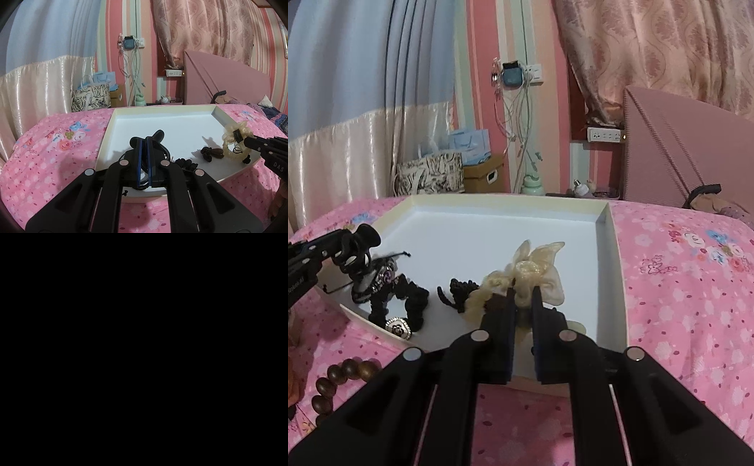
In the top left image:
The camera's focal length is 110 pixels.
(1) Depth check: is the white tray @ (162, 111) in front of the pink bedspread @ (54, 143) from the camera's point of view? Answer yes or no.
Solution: no
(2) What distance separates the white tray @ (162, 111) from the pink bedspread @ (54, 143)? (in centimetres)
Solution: 30.4 cm
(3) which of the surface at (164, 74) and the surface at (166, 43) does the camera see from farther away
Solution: the surface at (164, 74)
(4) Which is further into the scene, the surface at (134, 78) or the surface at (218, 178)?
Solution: the surface at (134, 78)
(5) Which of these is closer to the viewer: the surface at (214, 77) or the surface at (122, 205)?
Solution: the surface at (122, 205)
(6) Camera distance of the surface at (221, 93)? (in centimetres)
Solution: 88.7 cm
